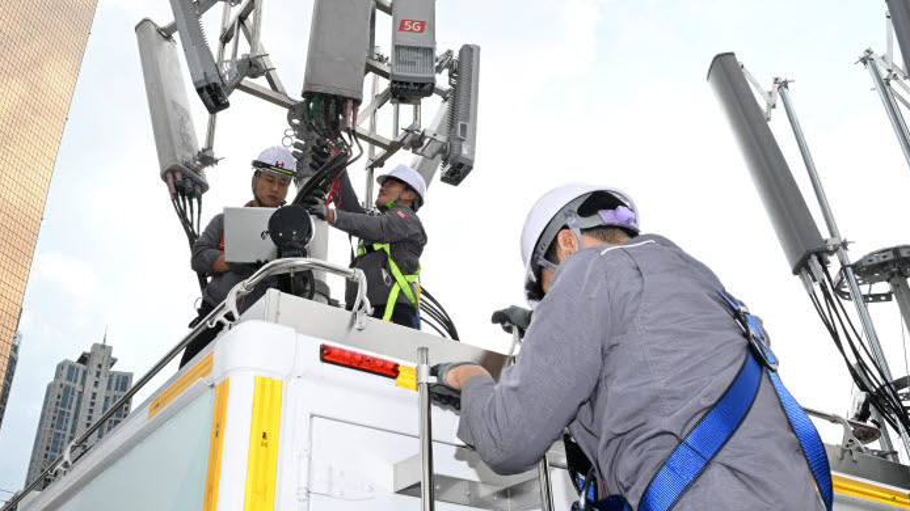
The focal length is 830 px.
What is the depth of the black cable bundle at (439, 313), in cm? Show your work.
Edges: (419, 294), (460, 340)
Actual size: about 43.4 cm
Size in pixels = sqrt((460 - 419)^2 + (340 - 294)^2) = 62 px
Distance = focal length * actual size / size in pixels = 830 * 43.4 / 62 = 581.0 cm
